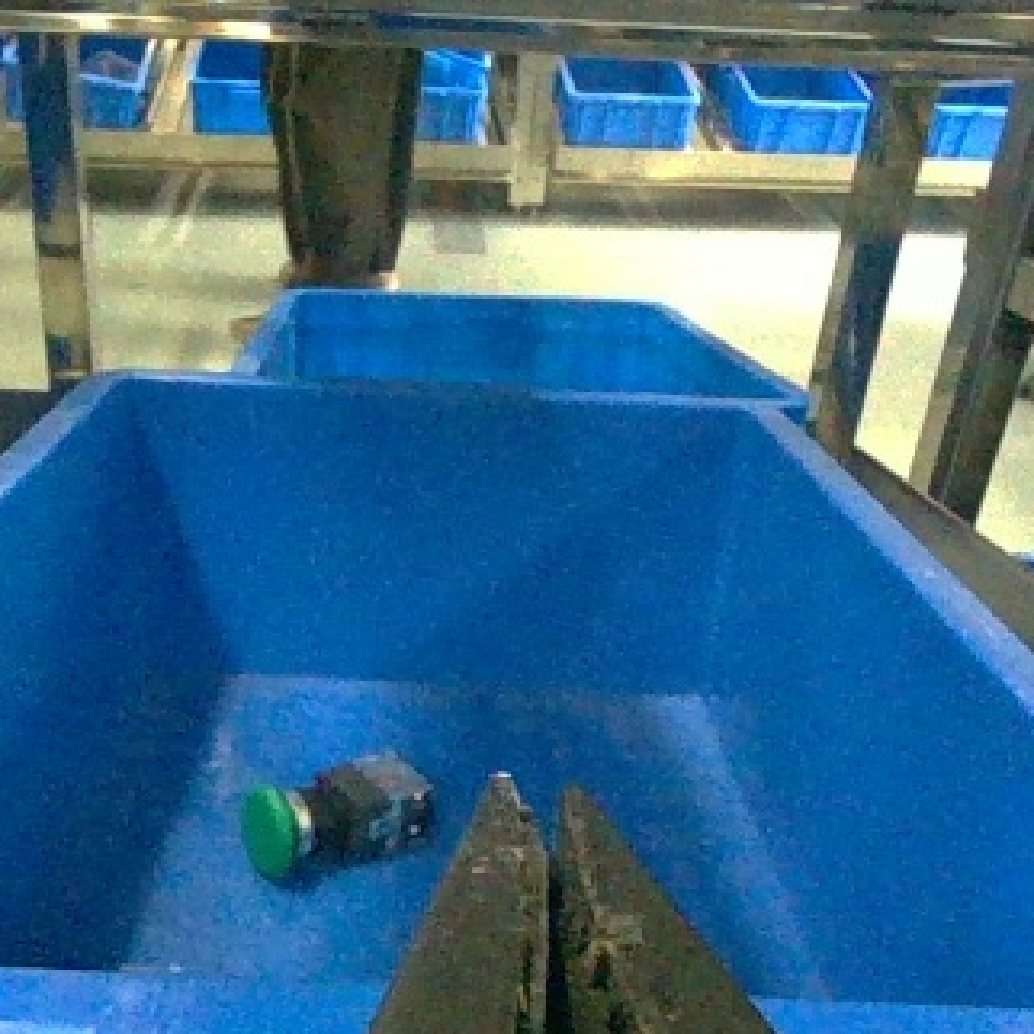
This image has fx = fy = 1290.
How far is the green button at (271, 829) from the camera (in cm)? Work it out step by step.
Real span ~ 3.9 cm
Edges: (258, 788), (287, 876)
Span in pixels = sqrt((287 - 258)**2 + (876 - 788)**2) = 93 px
Distance = focal length * real span / span in pixels = 1290 * 3.9 / 93 = 54.1 cm
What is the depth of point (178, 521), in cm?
68.9
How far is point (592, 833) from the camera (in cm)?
9.3
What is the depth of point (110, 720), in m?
0.607
